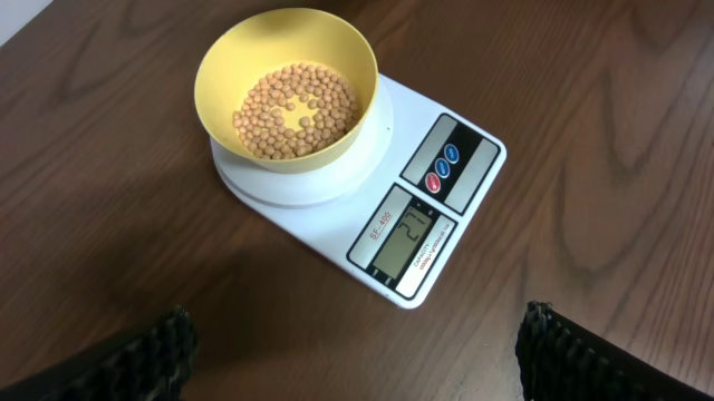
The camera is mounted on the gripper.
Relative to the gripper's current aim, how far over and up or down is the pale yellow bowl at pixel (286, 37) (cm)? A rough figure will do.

5 cm to the left; 6 cm up

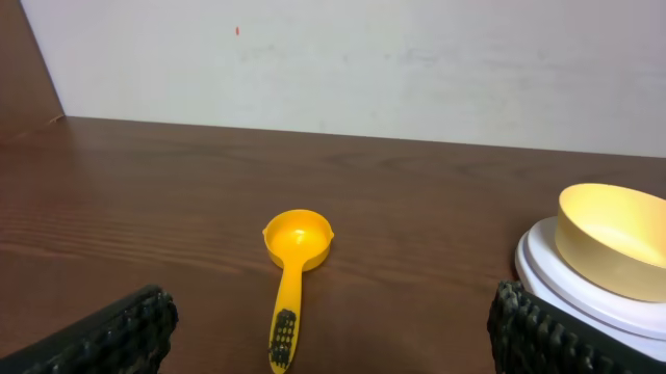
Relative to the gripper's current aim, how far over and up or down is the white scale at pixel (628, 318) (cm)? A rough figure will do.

22 cm to the right; 13 cm down

